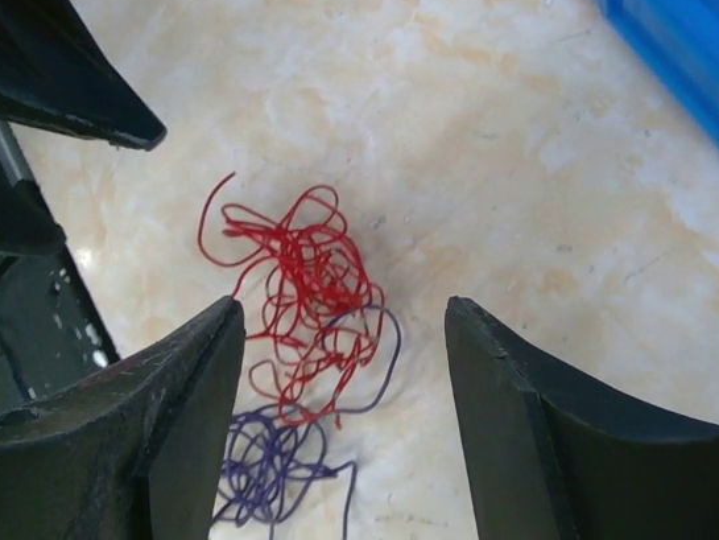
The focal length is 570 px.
remaining TCP advance to the blue bin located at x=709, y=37:
8.2 cm.
the blue bin lateral position vs fingertips:
Right 11.6 cm.
